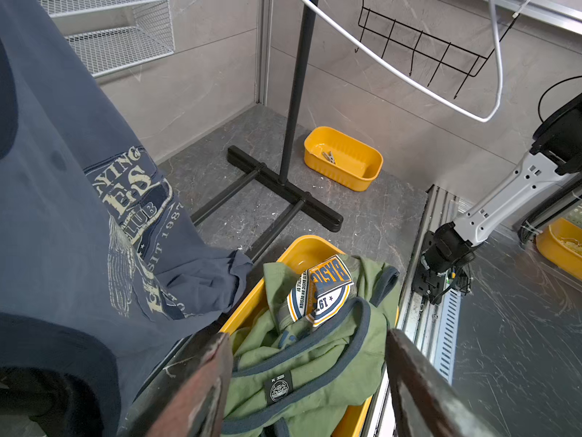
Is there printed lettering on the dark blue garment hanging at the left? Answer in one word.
Yes
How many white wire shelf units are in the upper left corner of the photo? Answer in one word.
One
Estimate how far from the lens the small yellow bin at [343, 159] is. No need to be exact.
829 millimetres
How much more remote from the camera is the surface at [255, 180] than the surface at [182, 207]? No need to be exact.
251 millimetres
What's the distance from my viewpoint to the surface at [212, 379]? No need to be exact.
79 millimetres
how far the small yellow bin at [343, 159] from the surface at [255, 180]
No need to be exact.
323 millimetres
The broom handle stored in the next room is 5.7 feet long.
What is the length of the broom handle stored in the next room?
5.7 feet
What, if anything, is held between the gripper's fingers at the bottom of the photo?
The gripper's fingers are around a green garment with dark blue trim.
